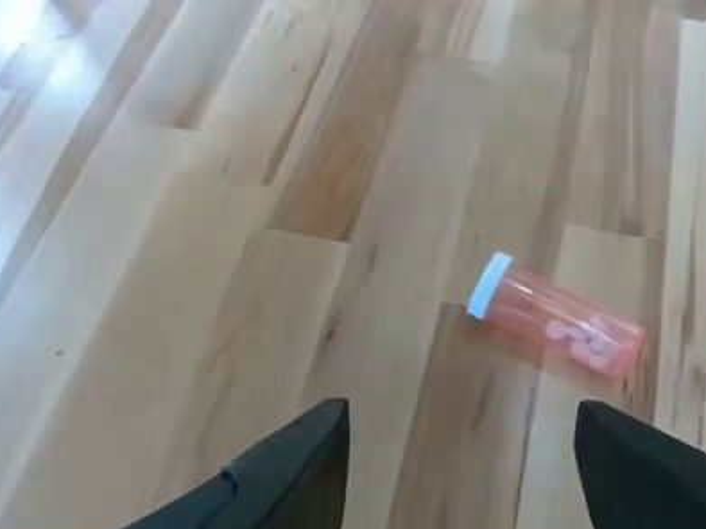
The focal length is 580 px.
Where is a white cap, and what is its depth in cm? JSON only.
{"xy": [499, 262], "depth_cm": 21.5}
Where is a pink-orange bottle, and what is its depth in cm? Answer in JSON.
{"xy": [518, 302], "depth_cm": 22.2}
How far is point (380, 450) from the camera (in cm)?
20.9
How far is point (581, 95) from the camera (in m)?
0.281
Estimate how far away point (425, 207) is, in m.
0.254
